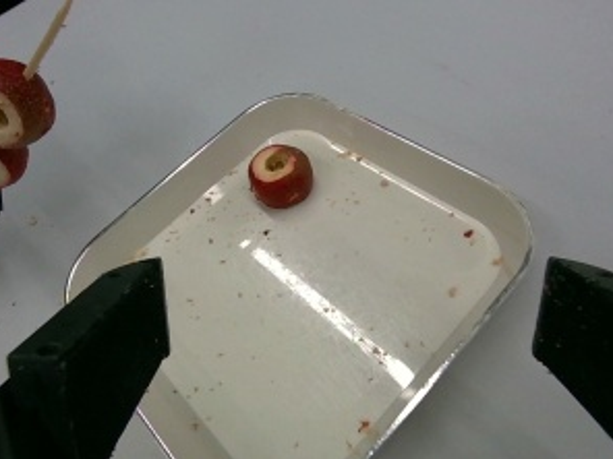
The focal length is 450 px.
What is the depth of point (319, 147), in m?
0.224
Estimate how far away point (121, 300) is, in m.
0.077
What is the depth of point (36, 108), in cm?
15.4
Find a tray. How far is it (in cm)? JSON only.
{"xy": [336, 292], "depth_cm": 17.9}
